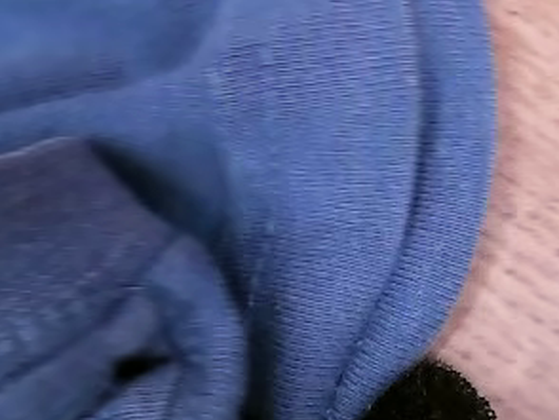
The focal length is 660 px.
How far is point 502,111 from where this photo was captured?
0.083 m

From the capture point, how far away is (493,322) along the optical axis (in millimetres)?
81

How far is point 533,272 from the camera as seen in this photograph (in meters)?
0.080

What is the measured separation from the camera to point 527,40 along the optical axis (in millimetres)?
83

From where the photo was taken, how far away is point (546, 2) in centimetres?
8.3

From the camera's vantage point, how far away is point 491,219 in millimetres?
82
